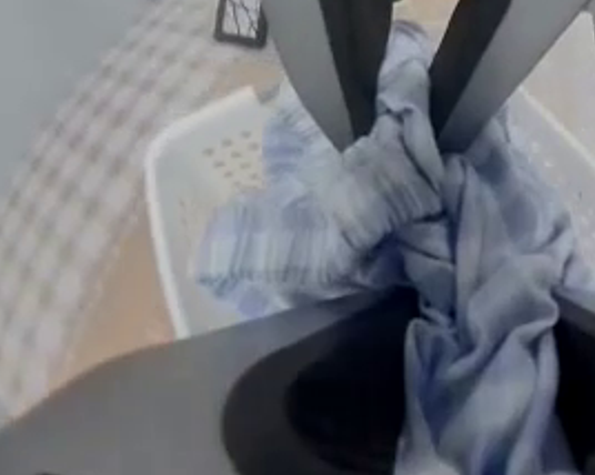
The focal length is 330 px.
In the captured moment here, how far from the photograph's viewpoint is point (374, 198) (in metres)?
0.092

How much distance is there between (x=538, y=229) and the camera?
3.61 inches

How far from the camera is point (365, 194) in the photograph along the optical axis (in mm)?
93

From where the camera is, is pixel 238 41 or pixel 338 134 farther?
pixel 238 41

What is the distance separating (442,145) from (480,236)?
35 mm

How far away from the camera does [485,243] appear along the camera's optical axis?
0.082 m

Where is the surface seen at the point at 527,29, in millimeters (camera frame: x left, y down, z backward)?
(-59, -55, -64)

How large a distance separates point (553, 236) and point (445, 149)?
0.157 feet

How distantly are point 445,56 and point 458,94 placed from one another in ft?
0.052

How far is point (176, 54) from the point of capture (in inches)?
23.73

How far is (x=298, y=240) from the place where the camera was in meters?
0.109

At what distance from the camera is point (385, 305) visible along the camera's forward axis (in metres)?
0.094

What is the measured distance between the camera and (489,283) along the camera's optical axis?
8.5 centimetres

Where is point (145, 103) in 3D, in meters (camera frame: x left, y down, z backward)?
(0.268, -0.203, -0.573)

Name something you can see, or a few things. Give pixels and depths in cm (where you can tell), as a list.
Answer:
- bunched light-blue checked garment (474, 294): 8.7 cm
- basket (185, 194)

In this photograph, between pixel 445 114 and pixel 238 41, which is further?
pixel 238 41

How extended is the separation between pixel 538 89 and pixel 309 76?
43.0cm
